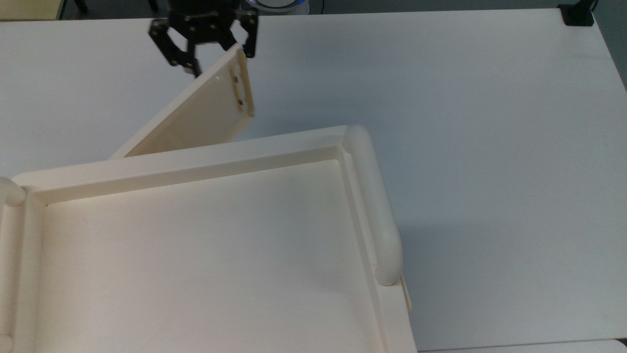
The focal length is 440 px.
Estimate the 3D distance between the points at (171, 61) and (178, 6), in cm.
9.5
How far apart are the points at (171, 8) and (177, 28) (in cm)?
3.8
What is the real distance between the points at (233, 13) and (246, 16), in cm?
1.6
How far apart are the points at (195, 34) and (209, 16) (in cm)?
2.9
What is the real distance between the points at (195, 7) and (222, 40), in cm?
6.4
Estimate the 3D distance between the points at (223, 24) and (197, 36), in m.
0.039
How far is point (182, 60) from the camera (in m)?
0.588
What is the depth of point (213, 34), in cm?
54.9
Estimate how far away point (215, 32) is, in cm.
54.7
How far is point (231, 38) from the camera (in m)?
0.576
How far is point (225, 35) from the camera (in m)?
0.554
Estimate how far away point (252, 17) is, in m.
0.544
